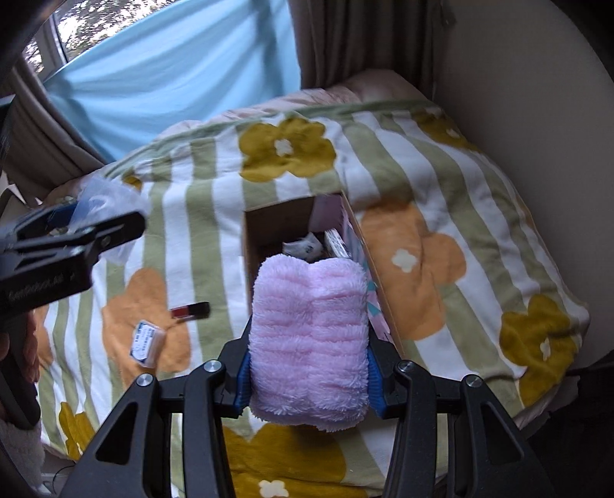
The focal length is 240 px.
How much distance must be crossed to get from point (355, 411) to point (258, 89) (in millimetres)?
1083

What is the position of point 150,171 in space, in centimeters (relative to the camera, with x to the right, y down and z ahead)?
(-45.0, -25.7, 52.9)

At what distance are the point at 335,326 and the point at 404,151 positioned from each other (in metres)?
0.521

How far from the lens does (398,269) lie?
0.392 meters

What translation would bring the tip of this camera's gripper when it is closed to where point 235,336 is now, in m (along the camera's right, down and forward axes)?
(-0.125, 0.095, 0.248)

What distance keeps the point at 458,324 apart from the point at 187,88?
3.775 ft

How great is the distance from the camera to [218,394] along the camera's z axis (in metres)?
0.069

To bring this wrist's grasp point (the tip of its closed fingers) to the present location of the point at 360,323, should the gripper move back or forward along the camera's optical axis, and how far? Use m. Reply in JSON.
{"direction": "back", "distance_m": 0.032}

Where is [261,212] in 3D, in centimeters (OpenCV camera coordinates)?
(-7.6, -8.1, 38.1)

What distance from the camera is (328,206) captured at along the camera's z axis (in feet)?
1.295

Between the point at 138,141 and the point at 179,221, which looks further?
the point at 138,141

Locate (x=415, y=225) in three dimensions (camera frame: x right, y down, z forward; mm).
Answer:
(218, -71, 433)

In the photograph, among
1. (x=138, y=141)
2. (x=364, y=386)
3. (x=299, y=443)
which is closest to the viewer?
(x=364, y=386)

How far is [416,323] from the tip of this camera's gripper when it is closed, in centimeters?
29.3

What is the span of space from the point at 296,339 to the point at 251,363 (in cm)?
2.2

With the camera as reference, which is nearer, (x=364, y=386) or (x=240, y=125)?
(x=364, y=386)

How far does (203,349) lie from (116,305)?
0.257m

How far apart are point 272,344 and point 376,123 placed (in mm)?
663

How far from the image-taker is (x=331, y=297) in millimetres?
99

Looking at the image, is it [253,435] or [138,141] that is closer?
[253,435]

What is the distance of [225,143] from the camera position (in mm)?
534

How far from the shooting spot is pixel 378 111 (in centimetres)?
59.6

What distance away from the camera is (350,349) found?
0.091 m

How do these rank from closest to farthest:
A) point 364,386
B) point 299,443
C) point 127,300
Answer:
point 364,386 → point 299,443 → point 127,300

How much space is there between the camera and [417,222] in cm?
43.6

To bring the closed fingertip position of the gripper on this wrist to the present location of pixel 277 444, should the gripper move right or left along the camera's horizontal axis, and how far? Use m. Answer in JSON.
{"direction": "left", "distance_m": 0.045}

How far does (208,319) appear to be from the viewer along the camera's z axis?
0.392m
